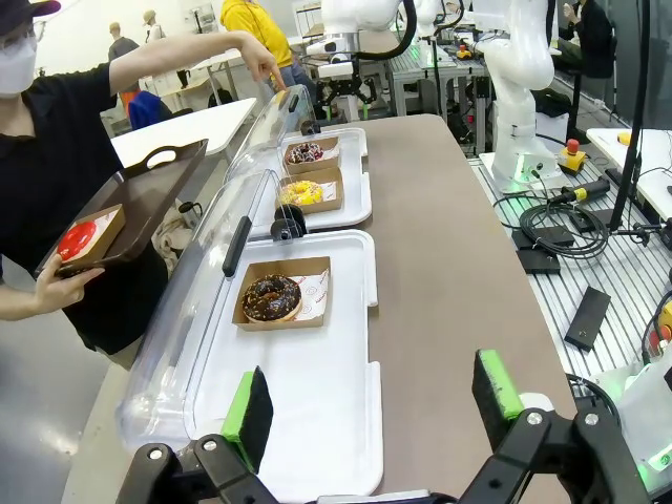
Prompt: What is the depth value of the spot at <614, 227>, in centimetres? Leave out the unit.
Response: 67.3

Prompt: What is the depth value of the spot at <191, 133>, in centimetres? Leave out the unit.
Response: 144.7

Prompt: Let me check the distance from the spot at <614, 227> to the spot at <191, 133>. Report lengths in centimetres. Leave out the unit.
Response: 150.0

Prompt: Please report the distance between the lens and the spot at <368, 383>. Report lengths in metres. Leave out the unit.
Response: 0.442

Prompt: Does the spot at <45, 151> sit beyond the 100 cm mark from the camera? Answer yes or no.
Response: No

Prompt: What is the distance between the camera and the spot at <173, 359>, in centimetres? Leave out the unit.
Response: 31.8

